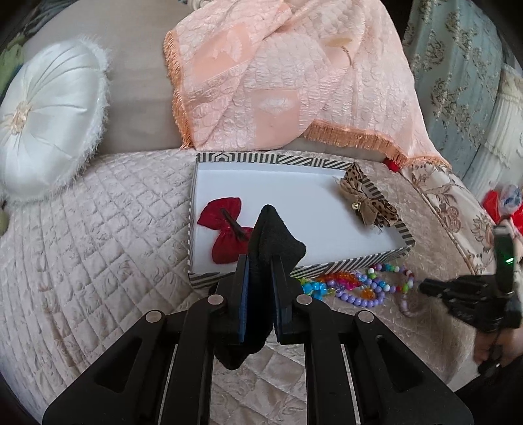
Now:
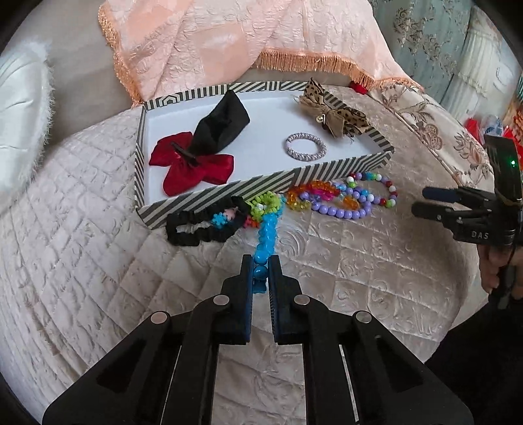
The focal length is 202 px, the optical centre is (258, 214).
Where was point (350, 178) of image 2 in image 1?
[371, 270]
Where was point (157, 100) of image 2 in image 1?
[210, 154]
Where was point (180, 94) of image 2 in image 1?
[232, 154]
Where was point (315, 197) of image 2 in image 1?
[340, 286]
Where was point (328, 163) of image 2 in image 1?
[356, 259]
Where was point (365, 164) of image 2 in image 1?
[387, 257]
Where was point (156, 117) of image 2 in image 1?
[205, 170]
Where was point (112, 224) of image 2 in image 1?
[154, 271]
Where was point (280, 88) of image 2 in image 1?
[324, 166]
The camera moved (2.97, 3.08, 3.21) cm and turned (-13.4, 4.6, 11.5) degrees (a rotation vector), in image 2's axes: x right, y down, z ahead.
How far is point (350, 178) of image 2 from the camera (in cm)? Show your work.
In image 1: (371, 270)
Lens distortion: too large to triangulate
Depth ~ 22.5 cm
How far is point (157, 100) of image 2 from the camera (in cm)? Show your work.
In image 1: (210, 154)
Lens distortion: too large to triangulate
Depth ~ 25.7 cm
